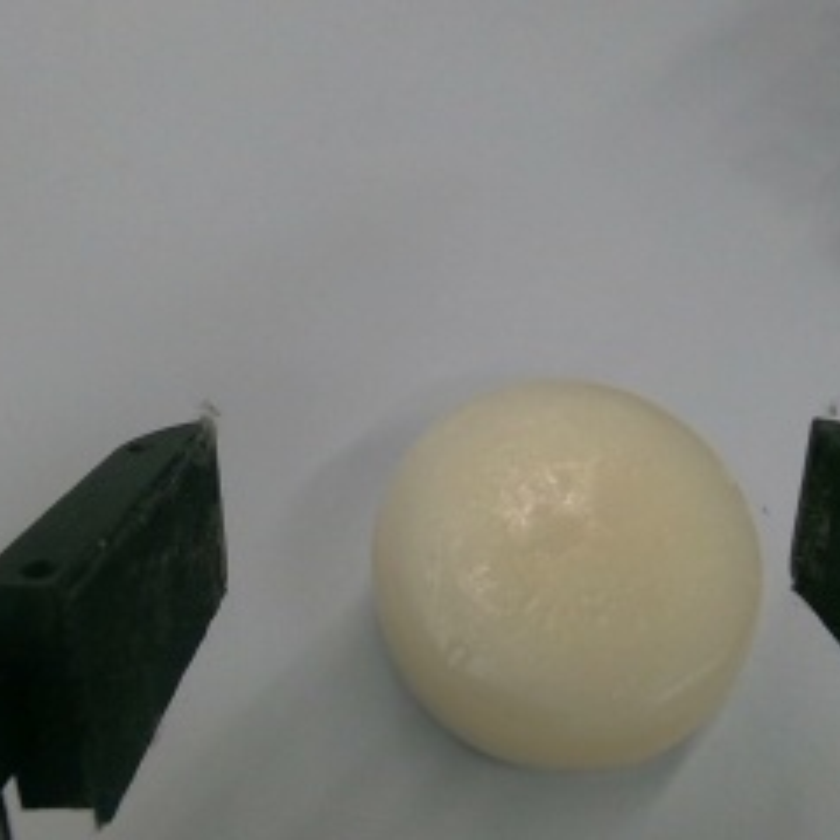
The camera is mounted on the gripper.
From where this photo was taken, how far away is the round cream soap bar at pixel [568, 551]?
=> approximately 123 mm
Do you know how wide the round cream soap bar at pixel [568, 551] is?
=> approximately 63 mm
